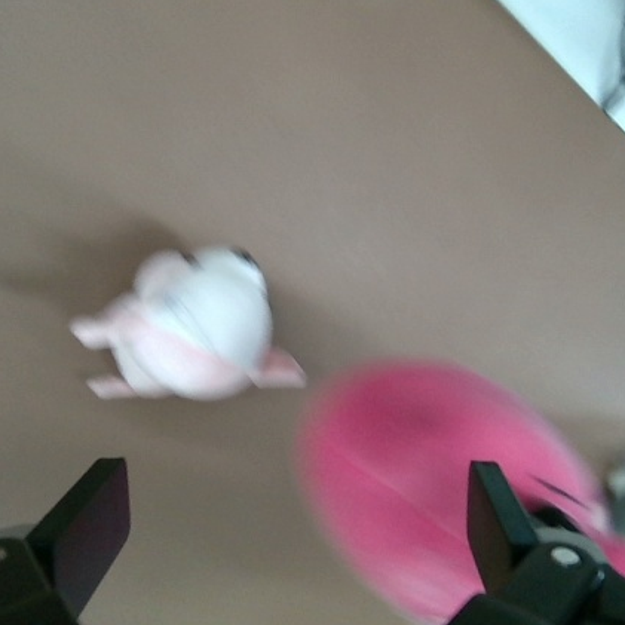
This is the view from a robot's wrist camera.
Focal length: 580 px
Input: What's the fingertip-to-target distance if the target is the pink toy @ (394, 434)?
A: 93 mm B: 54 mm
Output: B: 54 mm
